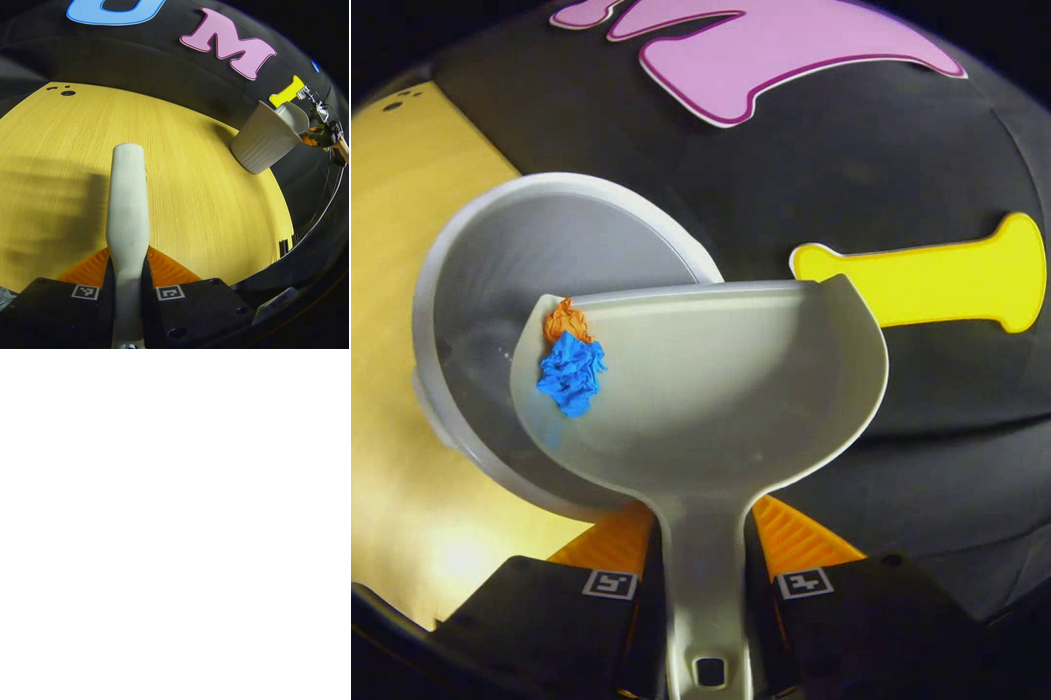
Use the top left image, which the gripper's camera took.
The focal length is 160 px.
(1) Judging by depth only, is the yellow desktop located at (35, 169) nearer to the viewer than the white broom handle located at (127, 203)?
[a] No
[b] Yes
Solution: [a]
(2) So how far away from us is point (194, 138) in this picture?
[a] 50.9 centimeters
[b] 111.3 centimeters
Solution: [a]
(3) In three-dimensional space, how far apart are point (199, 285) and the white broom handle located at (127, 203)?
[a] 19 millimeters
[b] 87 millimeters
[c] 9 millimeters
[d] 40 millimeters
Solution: [b]
